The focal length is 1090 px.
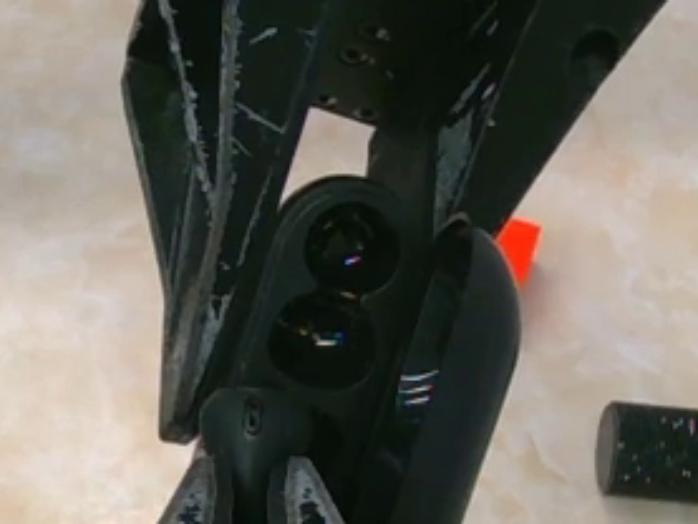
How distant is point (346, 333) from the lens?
0.17m

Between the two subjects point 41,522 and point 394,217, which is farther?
point 41,522

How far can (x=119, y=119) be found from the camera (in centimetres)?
58.5

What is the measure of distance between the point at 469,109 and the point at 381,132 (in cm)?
4.3

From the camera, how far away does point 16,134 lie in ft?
1.88

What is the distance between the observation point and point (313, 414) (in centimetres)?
16.0

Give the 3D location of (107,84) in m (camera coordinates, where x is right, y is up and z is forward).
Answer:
(-0.134, 0.097, 0.602)

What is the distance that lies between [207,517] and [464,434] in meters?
0.05

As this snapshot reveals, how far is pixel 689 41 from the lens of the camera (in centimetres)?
66.0

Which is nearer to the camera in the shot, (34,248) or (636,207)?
(34,248)

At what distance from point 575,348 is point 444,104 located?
33.8cm

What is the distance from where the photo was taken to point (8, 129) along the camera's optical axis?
1.889ft

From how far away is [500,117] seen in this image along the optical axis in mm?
171

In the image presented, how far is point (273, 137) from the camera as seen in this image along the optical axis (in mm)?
163

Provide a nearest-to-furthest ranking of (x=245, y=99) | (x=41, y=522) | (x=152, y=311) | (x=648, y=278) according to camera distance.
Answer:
(x=245, y=99) < (x=41, y=522) < (x=152, y=311) < (x=648, y=278)

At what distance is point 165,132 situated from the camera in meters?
0.20

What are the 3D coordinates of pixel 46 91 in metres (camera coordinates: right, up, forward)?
(-0.166, 0.093, 0.596)

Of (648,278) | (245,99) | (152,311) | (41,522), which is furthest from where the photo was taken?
(648,278)

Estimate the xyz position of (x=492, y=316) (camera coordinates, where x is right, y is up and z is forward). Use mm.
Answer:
(20, -8, 157)

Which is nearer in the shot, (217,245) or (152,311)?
(217,245)

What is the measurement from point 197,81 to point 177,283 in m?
0.04

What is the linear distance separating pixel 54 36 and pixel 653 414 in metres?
0.39
